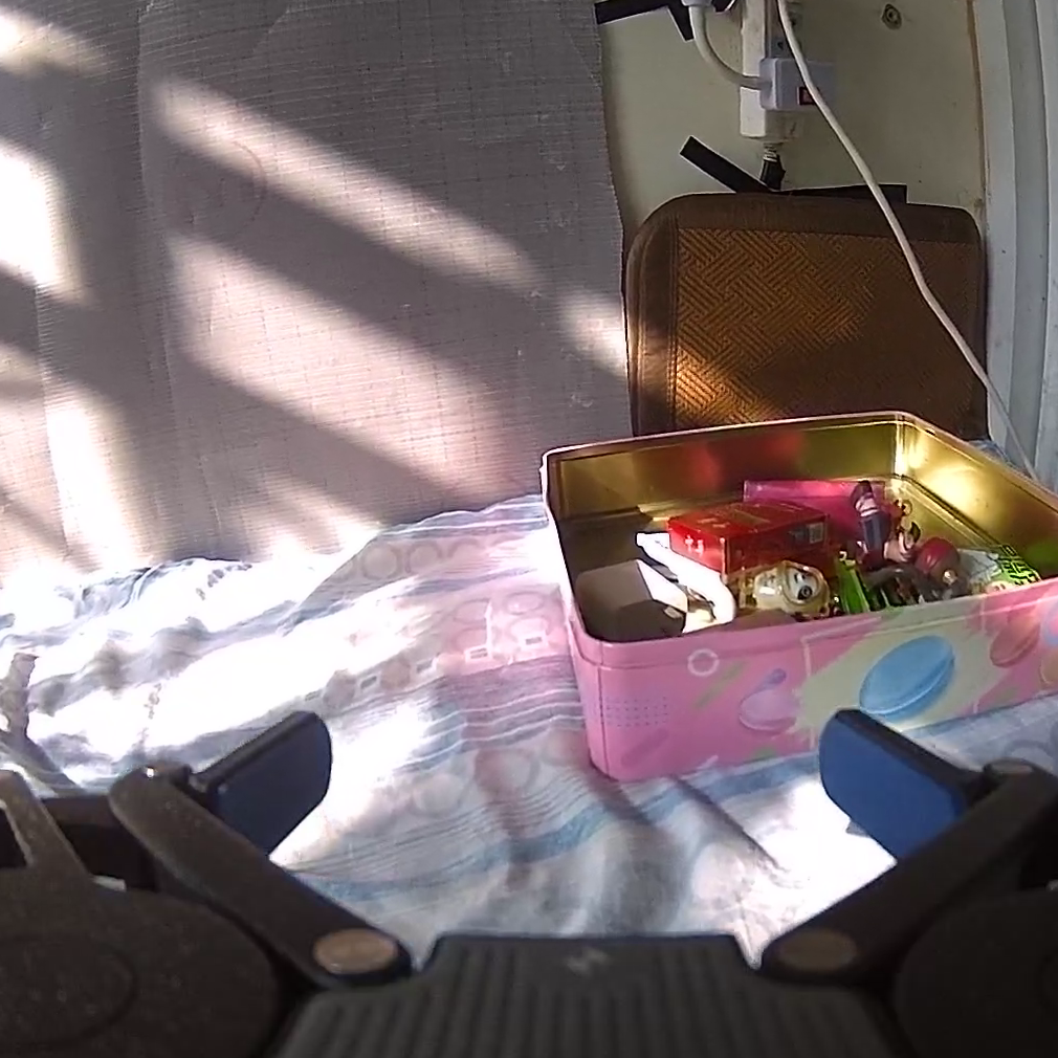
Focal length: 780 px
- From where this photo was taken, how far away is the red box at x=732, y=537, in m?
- 0.438 m
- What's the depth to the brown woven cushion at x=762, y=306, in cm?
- 59.7 cm
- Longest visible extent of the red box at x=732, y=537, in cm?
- 10.0 cm
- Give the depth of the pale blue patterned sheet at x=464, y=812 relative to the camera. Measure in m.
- 0.321 m
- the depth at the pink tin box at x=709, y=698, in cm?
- 32.4 cm
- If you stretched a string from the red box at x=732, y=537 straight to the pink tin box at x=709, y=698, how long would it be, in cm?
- 13.6 cm
